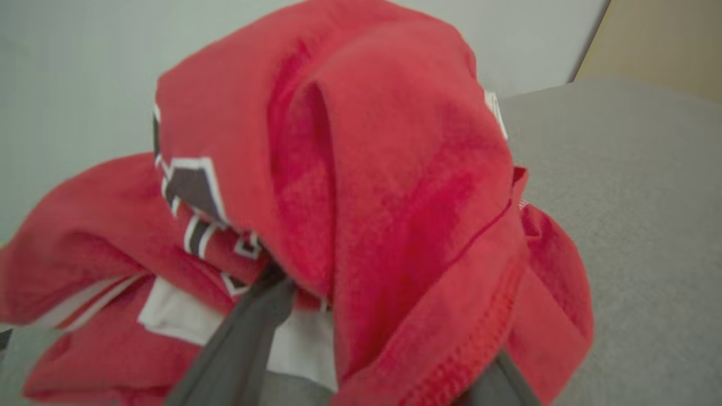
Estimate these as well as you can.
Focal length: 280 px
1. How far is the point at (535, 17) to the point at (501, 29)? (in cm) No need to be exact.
12 centimeters.
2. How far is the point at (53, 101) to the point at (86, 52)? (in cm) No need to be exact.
7 centimeters.
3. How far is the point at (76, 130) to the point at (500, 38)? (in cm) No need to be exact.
80 centimeters.
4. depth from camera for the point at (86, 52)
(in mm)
300 millimeters.
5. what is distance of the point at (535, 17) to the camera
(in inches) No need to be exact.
24 inches.
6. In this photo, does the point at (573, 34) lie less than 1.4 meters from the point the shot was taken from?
Yep.
